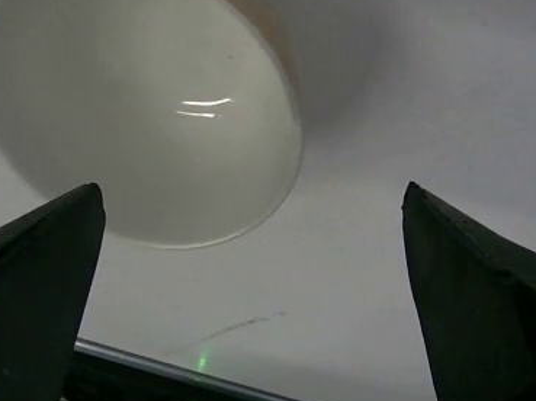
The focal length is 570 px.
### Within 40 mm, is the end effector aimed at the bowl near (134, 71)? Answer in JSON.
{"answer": false}

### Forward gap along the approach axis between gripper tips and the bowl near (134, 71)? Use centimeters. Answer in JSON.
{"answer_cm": 9.7}

